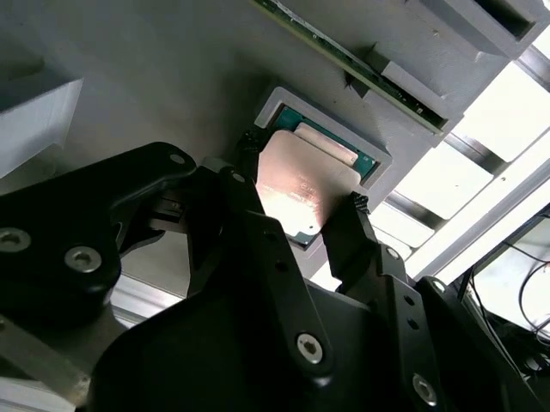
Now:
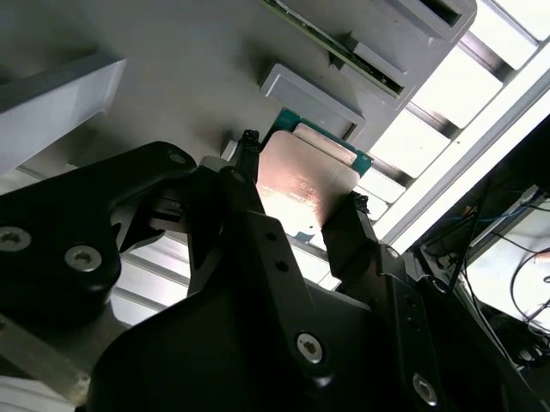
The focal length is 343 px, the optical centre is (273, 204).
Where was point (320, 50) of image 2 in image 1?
[334, 68]
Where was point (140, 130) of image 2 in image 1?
hidden
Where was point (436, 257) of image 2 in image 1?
hidden
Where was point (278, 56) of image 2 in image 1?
[280, 76]
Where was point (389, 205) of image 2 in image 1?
[414, 250]
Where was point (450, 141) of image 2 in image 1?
[493, 177]
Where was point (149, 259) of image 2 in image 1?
[127, 308]
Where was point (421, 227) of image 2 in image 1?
[450, 273]
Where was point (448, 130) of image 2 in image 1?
[489, 163]
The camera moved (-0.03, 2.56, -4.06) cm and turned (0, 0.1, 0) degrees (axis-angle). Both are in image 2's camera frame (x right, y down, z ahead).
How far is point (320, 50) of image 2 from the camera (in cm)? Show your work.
In image 1: (334, 68)
Lens distortion: small
Without the rotation = (334, 68) rotated by (0, -0.1, 0) degrees = (333, 68)
Disparity in y = 68 − 50 = 18 px
Pixels from centre = 68 − 204 = -136 px
Depth = (focal length × move down − pixels from centre × move ahead) ÷ disparity = (343 × 2.56 − (-136) × (-4.06)) ÷ 18 = (878.08 − 552.16) ÷ 18 = 325.92 ÷ 18 = 18.1 cm
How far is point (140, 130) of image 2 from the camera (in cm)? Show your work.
In image 1: hidden, so can't triangulate
Depth by eye ≈ 19.8 cm
